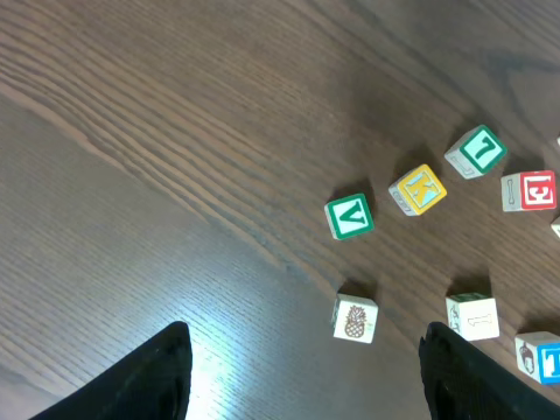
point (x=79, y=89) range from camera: 0.337 metres.
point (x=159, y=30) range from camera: 0.336 metres.
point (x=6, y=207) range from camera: 0.334 metres.
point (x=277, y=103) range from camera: 0.330 metres.
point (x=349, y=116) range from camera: 0.327 metres.
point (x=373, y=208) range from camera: 0.322 metres.
